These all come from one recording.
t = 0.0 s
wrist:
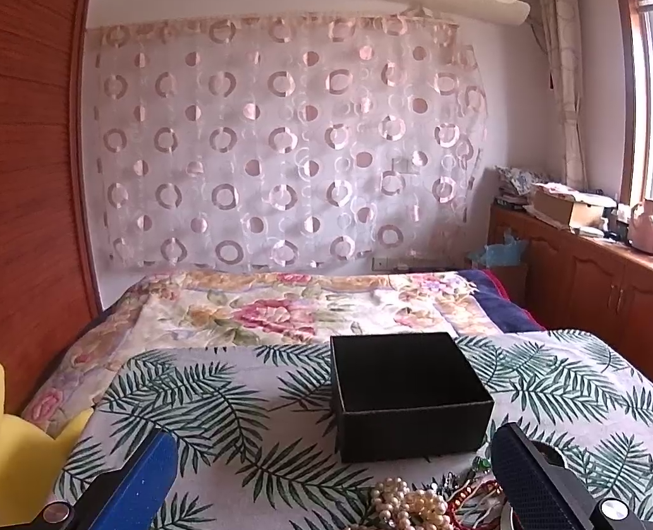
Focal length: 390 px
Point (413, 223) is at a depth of 2.2 metres.
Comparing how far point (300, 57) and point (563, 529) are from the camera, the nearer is point (563, 529).
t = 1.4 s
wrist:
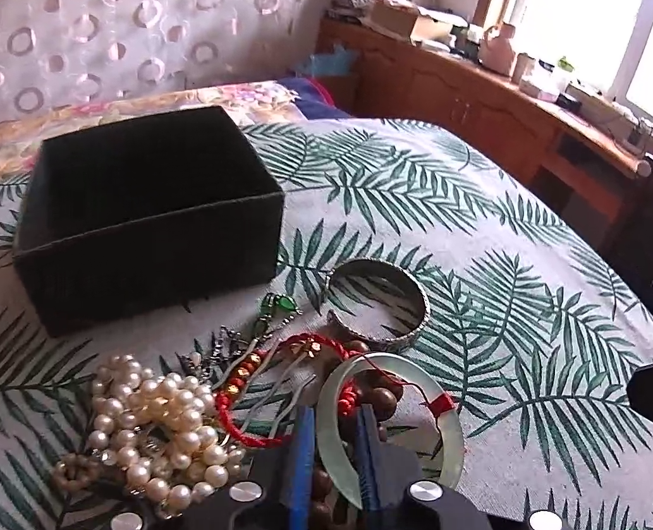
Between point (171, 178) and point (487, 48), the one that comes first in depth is point (171, 178).
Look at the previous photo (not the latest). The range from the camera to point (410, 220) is 2.2 metres.
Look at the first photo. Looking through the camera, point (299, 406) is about 0.4 metres away.
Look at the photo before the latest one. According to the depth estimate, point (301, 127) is 2.0 metres from the camera.
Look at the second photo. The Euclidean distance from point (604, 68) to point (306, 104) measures 1.3 metres.
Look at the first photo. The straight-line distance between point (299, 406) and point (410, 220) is 2.0 metres.
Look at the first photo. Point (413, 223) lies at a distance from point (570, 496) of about 2.2 metres.
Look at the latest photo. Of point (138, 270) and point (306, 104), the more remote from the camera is point (306, 104).
